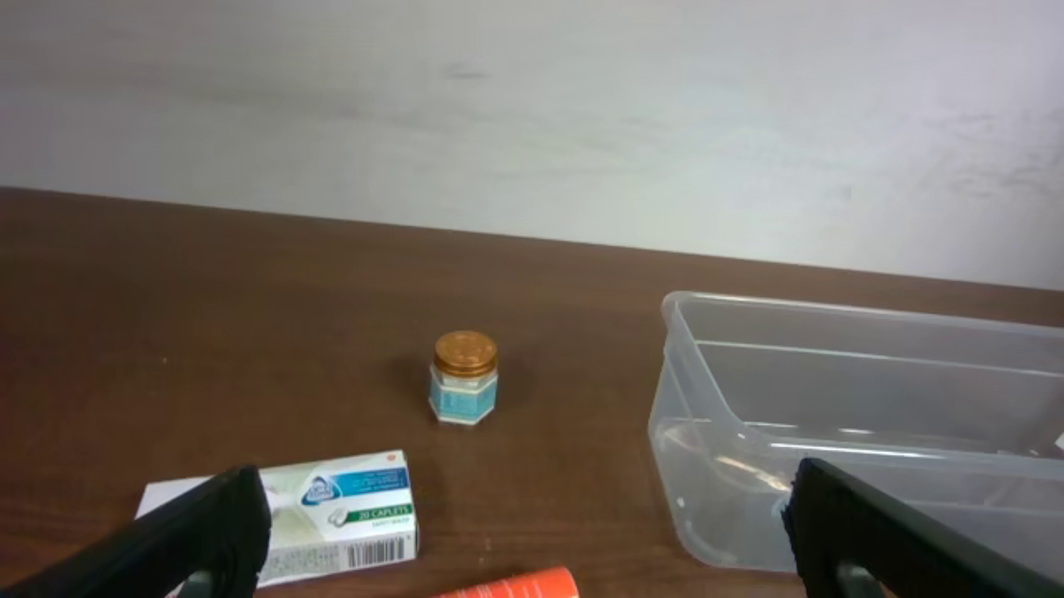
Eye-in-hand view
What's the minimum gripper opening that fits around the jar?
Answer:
4.1 centimeters.
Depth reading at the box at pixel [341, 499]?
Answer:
26.1 centimeters.
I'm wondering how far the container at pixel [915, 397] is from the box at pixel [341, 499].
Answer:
37.7 centimeters.
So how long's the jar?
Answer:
5.9 centimeters.
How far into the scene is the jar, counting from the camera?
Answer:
33.8 centimeters.
